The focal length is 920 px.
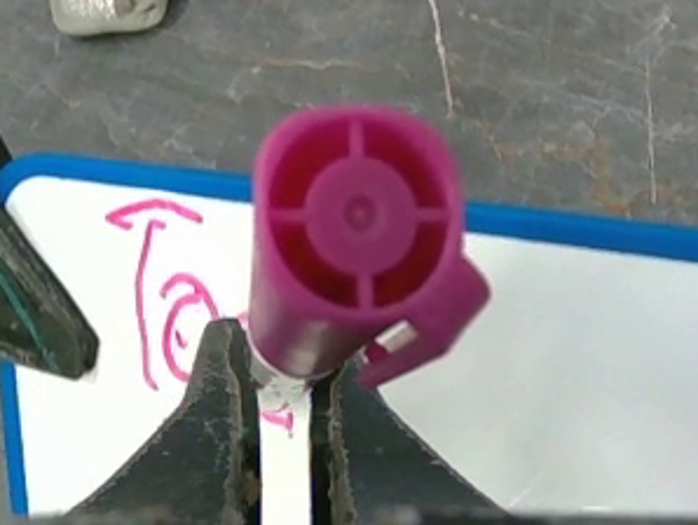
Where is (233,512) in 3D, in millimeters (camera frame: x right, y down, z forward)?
(-11, 23, 84)

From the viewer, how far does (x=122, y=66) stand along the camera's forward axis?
1.504 ft

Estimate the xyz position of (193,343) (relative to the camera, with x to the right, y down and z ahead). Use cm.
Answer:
(-3.7, 1.9, 21.6)

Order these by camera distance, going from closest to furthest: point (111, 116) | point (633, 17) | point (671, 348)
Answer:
point (671, 348) → point (633, 17) → point (111, 116)

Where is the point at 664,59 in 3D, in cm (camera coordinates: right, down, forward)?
(12.1, -7.8, 35.6)

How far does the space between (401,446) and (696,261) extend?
0.091m

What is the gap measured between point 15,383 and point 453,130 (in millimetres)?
207

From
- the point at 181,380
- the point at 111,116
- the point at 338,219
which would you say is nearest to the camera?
the point at 338,219

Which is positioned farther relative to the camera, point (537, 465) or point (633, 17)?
point (633, 17)

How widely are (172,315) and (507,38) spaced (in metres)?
0.226

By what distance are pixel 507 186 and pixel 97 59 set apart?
9.19 inches

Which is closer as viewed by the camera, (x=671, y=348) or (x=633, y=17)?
(x=671, y=348)

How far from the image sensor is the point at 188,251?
8.26 inches

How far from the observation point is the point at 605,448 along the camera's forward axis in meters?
0.179

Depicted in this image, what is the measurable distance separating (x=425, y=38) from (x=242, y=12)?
0.100m

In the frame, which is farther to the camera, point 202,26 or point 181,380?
point 202,26

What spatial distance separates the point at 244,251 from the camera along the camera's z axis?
0.668 ft

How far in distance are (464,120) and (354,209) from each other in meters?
0.321

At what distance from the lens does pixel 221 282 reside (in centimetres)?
20.8

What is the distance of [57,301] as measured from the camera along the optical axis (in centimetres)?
22.3

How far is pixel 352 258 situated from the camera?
6.4cm

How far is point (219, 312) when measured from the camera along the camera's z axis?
0.210m

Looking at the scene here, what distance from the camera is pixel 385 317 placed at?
6.6 cm
